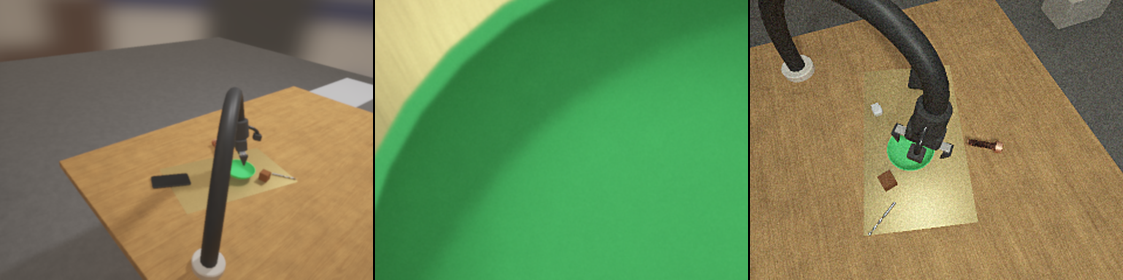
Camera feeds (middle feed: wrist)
Give me the depth of the bowl near [687, 185]. Measure in mm. Number only.
141
I'm wondering how far the bowl near [687, 185] is from the surface at [590, 117]. Measure in mm. Number only.
25
From the camera, how far is the surface at [707, 156]? Measure in mm. Number only.
140
depth of the surface at [706, 131]
Measure in mm. Number only.
139
